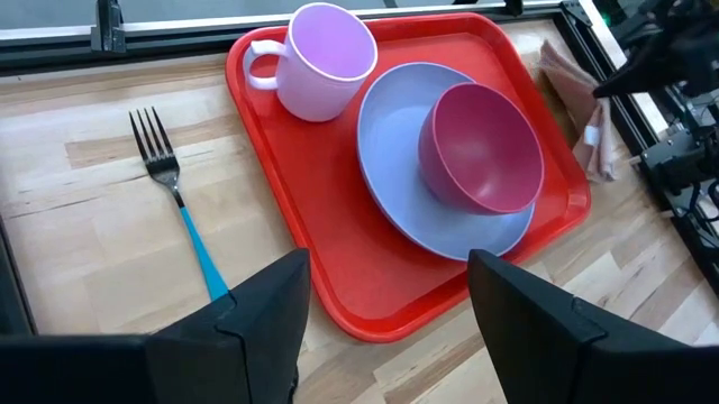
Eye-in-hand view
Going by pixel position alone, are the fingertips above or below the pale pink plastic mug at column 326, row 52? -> below
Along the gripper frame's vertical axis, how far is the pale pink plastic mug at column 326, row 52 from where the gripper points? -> 0.077 m up
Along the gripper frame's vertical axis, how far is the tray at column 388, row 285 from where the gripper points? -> 0.155 m down
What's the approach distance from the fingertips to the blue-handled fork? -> 0.226 m
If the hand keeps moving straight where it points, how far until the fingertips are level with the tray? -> 0.235 m
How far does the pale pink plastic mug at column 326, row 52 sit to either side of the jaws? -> 0.049 m to the left
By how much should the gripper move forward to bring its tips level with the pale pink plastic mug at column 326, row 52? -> 0.319 m
